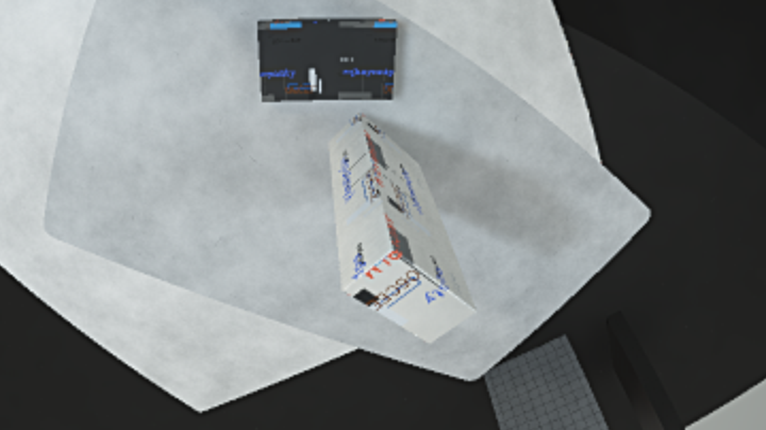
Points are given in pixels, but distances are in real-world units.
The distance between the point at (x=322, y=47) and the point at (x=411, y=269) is 212mm.
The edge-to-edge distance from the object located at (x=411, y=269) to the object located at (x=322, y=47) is 17mm.
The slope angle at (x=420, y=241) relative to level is 90 deg.
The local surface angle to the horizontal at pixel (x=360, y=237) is 90 deg.
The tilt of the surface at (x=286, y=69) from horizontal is 0 deg.
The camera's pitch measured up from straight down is 36 deg.
